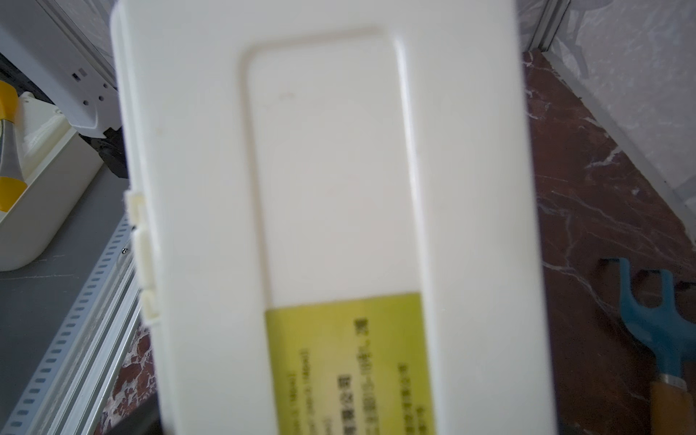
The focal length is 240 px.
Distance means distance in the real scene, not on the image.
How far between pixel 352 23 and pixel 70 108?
45.0cm

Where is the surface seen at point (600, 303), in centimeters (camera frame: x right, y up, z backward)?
(28.1, -8.5, -26.2)

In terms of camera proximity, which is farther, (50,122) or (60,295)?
(50,122)

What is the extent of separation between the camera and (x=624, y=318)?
23.9 centimetres

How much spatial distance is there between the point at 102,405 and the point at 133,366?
45mm

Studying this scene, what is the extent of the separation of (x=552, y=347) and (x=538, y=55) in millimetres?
531

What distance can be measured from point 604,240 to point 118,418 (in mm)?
615

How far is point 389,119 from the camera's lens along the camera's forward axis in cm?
4.9

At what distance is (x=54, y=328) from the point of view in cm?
36.5

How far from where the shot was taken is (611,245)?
28.9 centimetres

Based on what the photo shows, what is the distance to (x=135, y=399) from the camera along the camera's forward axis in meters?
0.297

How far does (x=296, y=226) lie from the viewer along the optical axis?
0.050 m

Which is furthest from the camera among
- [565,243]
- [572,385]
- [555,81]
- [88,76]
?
[555,81]

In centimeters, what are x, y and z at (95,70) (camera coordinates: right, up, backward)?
(-33.0, 18.7, -32.9)

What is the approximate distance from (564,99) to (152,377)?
0.739 metres

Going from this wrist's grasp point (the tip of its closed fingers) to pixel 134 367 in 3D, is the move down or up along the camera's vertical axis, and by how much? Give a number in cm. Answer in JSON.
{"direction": "down", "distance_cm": 12.9}

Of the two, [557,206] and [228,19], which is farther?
[557,206]

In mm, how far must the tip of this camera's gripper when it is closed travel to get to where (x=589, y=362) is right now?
296

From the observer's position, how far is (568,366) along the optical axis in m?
0.241

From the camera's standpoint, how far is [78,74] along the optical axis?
310mm

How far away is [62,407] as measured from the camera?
305 millimetres

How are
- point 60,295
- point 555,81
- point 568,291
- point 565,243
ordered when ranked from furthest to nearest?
point 555,81
point 60,295
point 565,243
point 568,291

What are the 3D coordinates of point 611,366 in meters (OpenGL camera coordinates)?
(0.262, -0.133, -0.235)

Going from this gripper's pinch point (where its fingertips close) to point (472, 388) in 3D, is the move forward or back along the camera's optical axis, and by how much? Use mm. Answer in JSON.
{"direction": "back", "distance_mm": 44}

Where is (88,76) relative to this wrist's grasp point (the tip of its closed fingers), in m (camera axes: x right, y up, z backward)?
(-0.331, 0.226, -0.225)

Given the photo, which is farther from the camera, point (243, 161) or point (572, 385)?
point (572, 385)

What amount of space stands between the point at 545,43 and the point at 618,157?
12.63 inches
